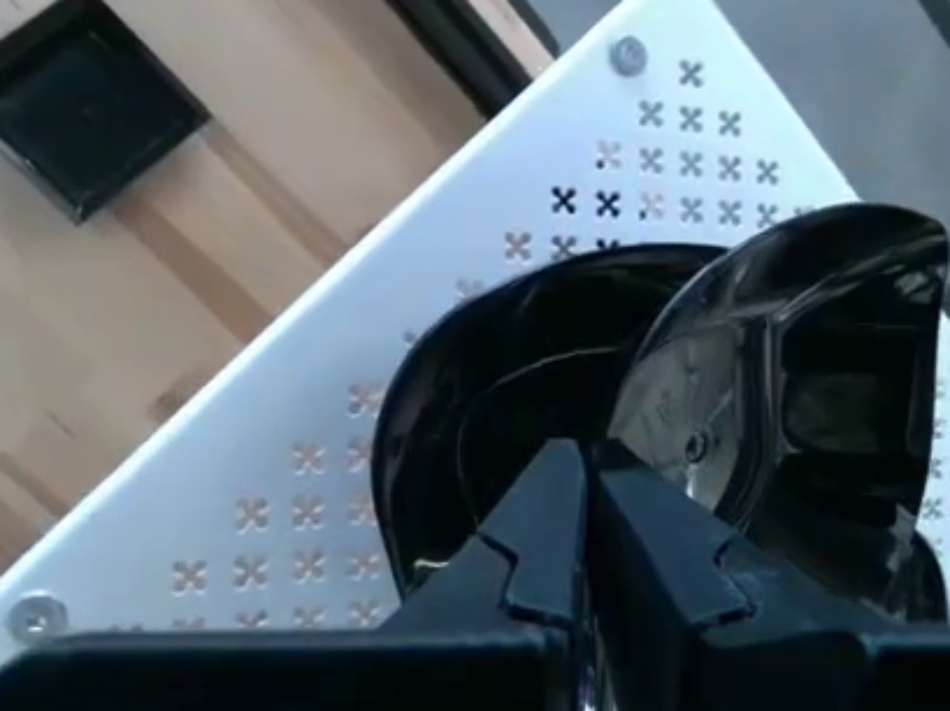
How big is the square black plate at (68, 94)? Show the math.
Actual span ≈ 6.3 cm
Edge pixels: (12, 159), (138, 38)
Apparent span = √((138 − 12)² + (159 − 38)²) = 175 px
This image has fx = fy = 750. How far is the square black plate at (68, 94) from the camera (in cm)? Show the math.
Depth = focal length × actual span / apparent span = 750 × 6.3 / 175 = 27.0 cm
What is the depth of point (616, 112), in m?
0.18
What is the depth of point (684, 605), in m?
0.06
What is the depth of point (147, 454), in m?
0.15
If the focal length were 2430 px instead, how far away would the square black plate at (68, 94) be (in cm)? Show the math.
Depth = focal length × actual span / apparent span = 2430 × 6.3 / 175 = 87.5 cm
